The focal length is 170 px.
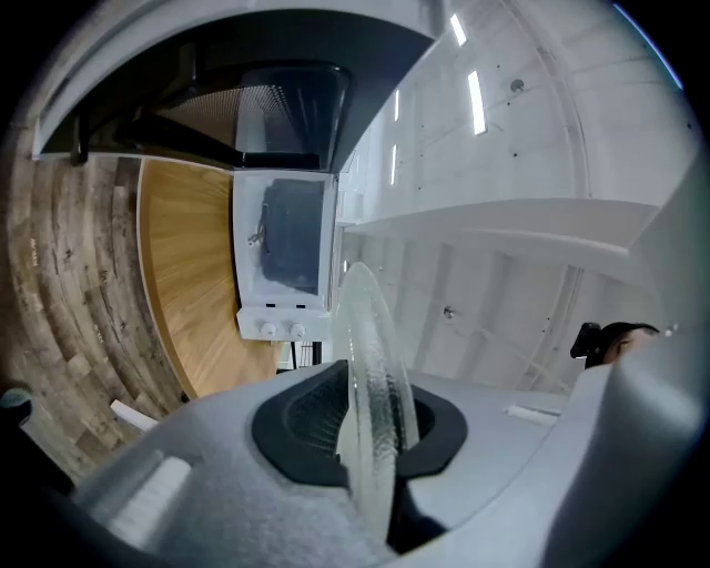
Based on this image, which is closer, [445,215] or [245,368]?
[245,368]

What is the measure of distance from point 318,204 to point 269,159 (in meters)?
0.143

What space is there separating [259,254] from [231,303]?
0.473 feet

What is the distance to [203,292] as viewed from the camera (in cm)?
25.2

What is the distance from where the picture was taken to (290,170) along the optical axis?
30.7 cm

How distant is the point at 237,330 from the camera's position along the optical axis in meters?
0.393

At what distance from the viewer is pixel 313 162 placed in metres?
0.271

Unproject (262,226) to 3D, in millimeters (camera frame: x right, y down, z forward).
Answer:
(-217, -125, 355)

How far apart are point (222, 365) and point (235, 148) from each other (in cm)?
42.8

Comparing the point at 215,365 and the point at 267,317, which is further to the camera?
the point at 267,317

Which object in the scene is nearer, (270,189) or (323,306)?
(270,189)

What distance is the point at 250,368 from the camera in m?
0.447

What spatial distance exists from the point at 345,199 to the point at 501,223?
5106 millimetres

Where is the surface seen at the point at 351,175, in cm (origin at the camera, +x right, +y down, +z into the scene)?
(-12.3, -339.6, 493.7)

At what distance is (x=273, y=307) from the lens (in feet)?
1.346

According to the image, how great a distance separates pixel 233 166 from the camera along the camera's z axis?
252 millimetres

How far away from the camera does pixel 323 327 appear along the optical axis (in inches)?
16.93

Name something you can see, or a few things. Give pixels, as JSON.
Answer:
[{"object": "plate", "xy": [372, 376]}]
